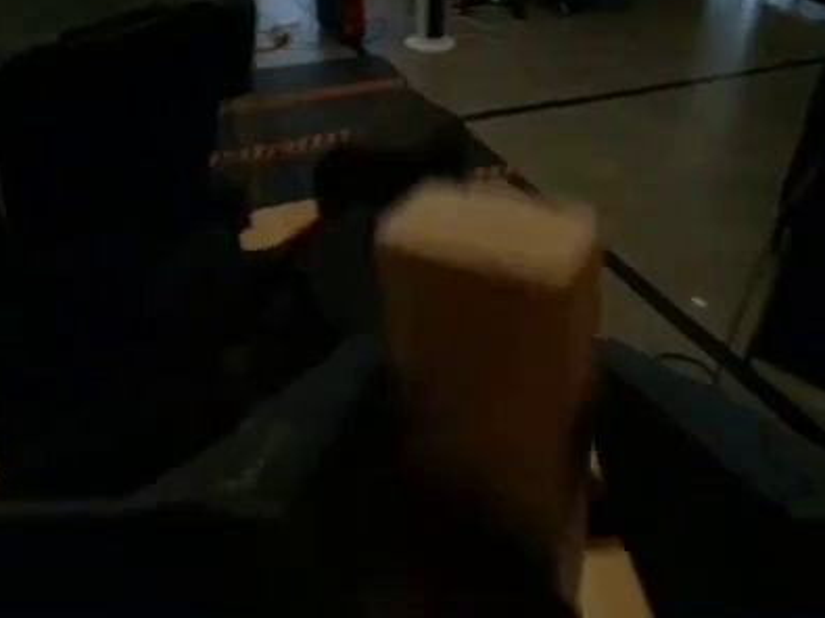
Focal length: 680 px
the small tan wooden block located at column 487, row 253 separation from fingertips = 31 millimetres
